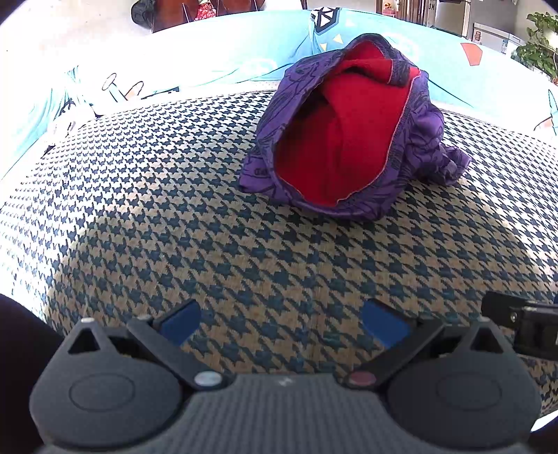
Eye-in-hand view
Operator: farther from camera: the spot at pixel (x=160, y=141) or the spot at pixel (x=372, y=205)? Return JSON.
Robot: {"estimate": "spot at pixel (x=160, y=141)"}
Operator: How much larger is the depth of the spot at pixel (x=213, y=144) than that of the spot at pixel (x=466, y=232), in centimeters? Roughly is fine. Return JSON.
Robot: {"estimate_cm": 12}
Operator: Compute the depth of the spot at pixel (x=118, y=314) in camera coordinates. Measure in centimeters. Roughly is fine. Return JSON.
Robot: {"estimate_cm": 19}
